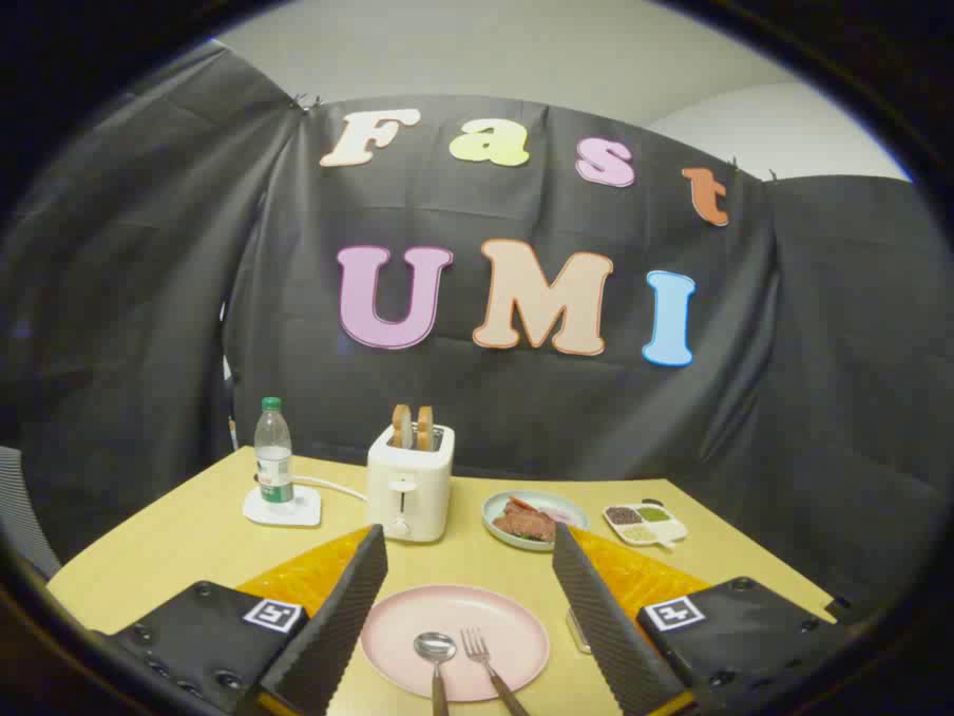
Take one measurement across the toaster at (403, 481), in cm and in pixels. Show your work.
Physical size ≈ 12.4 cm
Endpoints: (367, 478), (450, 486)
Size in pixels = √((450 - 367)² + (486 - 478)²) = 83 px
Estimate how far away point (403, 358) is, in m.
0.861
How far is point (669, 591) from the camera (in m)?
0.078
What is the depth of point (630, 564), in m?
0.101
